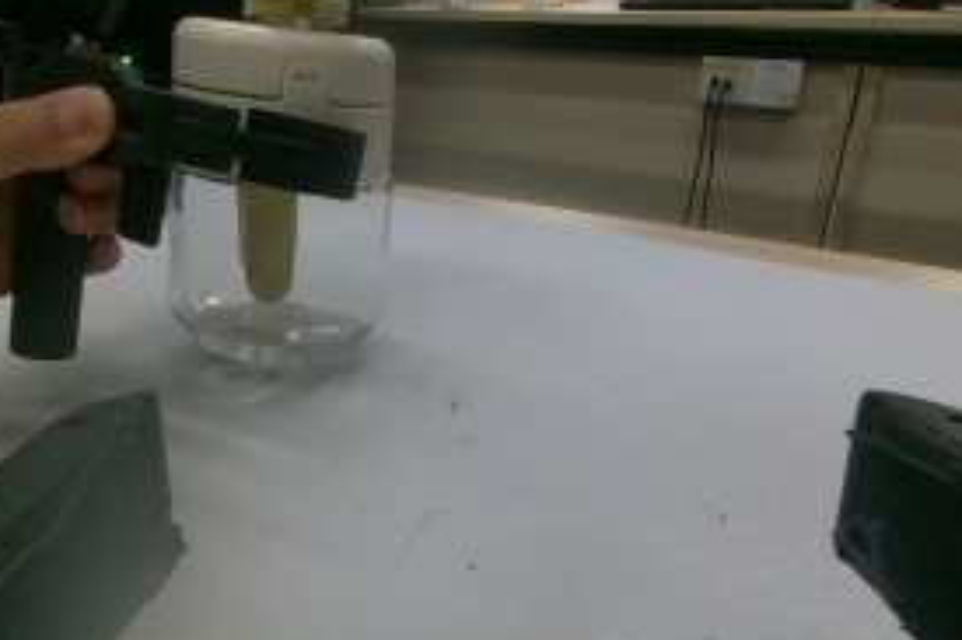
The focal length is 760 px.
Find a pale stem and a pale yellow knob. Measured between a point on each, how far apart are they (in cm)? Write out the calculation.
Pale stem: pixel (267, 232), depth ≈ 26.7 cm
Pale yellow knob: pixel (295, 1), depth ≈ 24.9 cm
Gap in the image plane ≈ 7.4 cm
Depth gap = 26.7 − 24.9 = 1.8 cm
Straight-line distance = √(gap in the image plane² + depth gap²) = √(7.4² + 1.8²) = 7.6 cm
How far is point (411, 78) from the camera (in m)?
1.661
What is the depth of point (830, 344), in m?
0.321
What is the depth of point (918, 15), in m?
1.168
